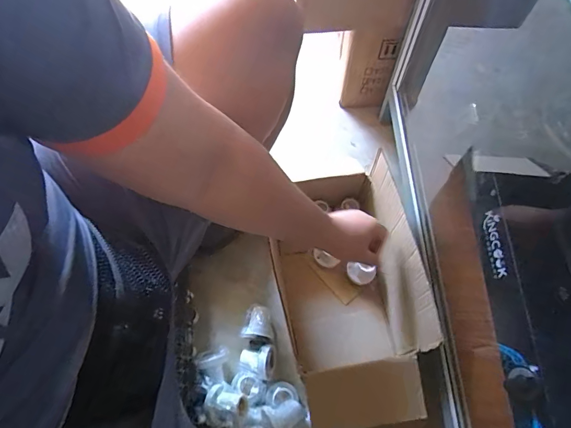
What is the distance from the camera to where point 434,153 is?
0.962 meters

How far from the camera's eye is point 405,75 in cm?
78.4

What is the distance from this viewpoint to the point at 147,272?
14.90 inches

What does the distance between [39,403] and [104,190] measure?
195 mm

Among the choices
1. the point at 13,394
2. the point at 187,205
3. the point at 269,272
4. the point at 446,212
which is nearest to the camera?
the point at 13,394

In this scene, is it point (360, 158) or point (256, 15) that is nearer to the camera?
point (256, 15)

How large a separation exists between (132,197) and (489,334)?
0.533 m

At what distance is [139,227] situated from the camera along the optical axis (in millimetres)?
404

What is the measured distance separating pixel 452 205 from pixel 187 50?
1.648ft

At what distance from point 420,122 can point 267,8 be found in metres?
0.688

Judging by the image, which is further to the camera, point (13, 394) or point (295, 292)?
point (295, 292)

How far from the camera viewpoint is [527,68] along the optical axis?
873 mm

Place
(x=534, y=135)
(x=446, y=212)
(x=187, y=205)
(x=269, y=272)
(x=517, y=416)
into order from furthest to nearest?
(x=534, y=135)
(x=269, y=272)
(x=446, y=212)
(x=517, y=416)
(x=187, y=205)

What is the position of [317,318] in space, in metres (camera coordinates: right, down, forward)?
(0.060, 0.197, 0.732)

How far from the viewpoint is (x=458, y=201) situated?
672 mm

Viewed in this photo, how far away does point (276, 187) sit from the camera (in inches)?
16.74

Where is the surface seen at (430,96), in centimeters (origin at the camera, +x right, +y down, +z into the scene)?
(36.3, -29.3, 96.7)

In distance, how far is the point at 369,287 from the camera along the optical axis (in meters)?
0.748

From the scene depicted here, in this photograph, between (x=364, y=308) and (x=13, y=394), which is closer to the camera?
(x=13, y=394)

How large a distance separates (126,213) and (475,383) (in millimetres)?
535

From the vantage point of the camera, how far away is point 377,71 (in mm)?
826

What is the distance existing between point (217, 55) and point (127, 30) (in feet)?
0.585

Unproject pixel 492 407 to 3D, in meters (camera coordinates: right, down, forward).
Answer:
(0.293, 0.274, 0.548)
